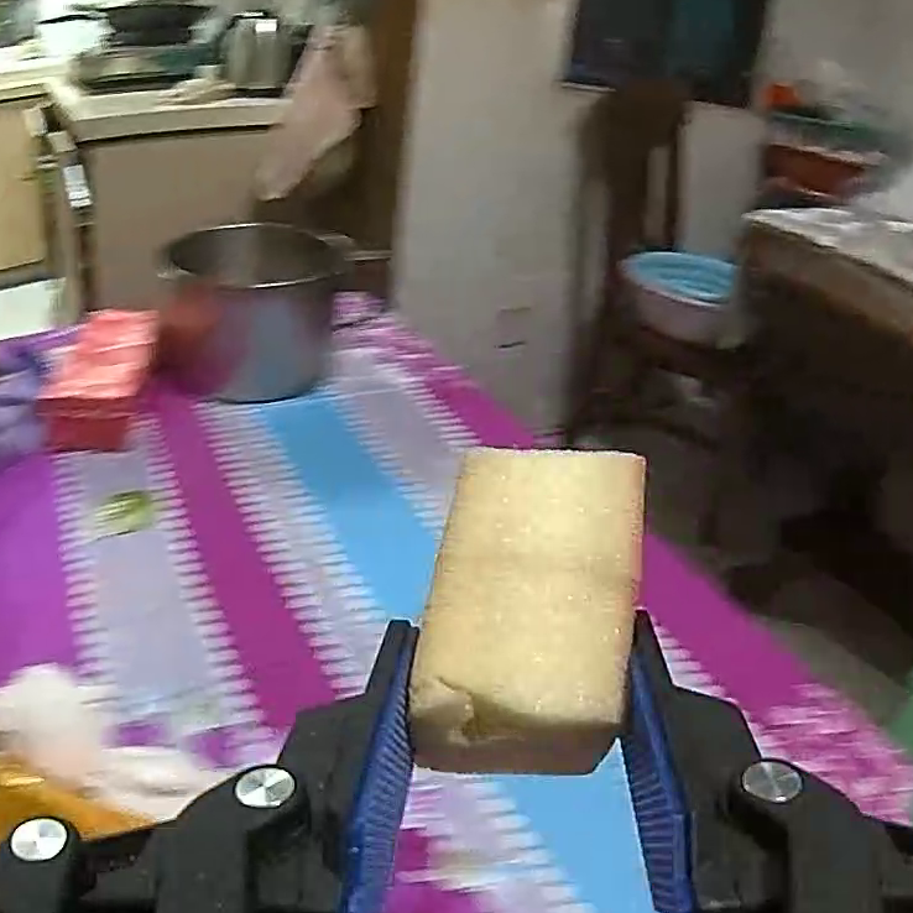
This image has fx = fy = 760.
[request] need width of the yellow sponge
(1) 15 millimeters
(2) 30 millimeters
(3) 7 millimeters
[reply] (2) 30 millimeters
